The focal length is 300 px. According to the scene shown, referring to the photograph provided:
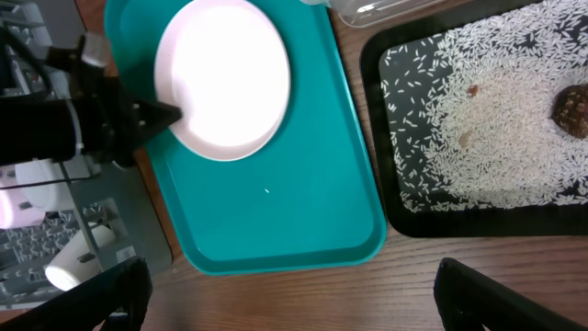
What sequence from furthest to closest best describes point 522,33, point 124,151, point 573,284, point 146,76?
point 146,76 → point 124,151 → point 573,284 → point 522,33

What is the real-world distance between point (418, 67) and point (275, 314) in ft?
1.191

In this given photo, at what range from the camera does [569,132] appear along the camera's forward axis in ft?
0.764

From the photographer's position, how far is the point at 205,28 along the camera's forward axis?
352 mm

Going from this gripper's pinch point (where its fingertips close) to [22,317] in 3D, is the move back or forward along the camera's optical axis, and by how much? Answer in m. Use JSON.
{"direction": "back", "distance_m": 0.036}

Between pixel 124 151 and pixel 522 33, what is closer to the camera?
pixel 522 33

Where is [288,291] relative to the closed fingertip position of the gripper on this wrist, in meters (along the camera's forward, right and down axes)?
(0.305, -0.004, 0.135)

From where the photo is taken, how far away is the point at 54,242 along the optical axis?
544mm

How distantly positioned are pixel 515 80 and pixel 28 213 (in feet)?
2.333

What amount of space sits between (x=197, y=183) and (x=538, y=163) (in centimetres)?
38.4

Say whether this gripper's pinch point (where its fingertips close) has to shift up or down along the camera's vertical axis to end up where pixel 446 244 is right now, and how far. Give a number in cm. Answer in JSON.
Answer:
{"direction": "down", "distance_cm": 4.6}

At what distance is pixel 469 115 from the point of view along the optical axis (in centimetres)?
26.6

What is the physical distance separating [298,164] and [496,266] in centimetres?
22.4

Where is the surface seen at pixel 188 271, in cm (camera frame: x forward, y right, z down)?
(47.5, -16.4, 17.2)

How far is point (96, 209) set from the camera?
414mm

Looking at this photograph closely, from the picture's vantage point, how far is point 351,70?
299mm

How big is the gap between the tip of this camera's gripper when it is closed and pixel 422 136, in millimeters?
238

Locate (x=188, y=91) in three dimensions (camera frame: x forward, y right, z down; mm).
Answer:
(381, -132, -93)

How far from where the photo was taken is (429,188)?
29.5cm

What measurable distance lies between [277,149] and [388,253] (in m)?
0.173

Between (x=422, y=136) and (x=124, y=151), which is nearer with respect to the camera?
(x=422, y=136)

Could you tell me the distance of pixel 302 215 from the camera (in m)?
0.363

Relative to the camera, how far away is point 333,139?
32.5 cm

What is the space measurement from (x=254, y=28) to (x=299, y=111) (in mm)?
104

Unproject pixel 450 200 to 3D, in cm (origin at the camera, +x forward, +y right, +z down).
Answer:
(29.0, 15.5, 3.6)

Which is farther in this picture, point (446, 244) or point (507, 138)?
point (446, 244)

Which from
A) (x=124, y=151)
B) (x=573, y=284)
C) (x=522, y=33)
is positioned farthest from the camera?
(x=124, y=151)
